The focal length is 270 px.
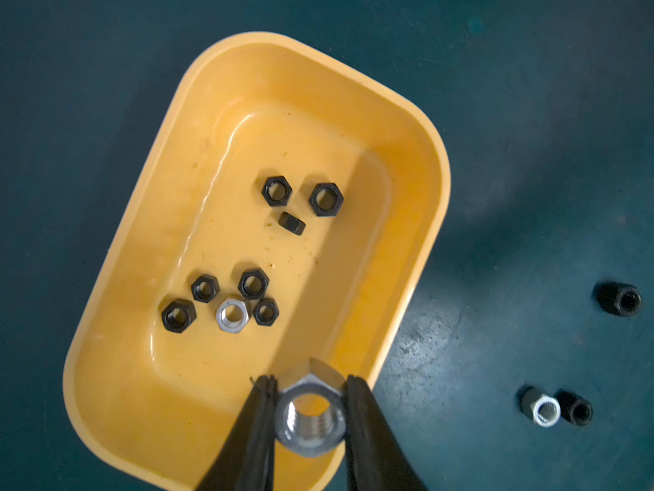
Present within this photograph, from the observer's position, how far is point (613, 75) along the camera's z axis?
24.2 centimetres

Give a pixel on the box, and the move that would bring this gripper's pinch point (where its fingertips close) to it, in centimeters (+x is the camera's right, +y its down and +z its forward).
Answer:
[306,127], offset (-1.1, -13.4, 11.4)

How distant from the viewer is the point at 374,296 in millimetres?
196

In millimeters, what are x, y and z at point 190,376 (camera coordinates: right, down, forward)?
(-108, 96, 212)

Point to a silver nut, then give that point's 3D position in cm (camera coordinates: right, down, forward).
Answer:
[310, 418], at (-0.6, 5.5, 9.5)

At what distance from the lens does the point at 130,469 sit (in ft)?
0.495

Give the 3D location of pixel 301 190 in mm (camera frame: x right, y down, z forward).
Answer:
(-21, -41, 213)

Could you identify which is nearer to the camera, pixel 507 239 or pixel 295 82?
pixel 295 82

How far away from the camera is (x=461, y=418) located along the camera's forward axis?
0.245m

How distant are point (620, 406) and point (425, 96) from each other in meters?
0.308

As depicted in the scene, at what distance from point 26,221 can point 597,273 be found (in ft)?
1.523

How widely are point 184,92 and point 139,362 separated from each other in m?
0.180

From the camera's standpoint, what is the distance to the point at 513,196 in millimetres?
238

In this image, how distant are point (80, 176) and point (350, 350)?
23.4cm

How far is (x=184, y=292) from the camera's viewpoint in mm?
207

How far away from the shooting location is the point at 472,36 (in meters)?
0.225

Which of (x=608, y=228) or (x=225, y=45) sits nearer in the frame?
(x=225, y=45)

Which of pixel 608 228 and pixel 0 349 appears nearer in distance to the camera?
pixel 0 349

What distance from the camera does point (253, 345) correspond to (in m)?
0.217
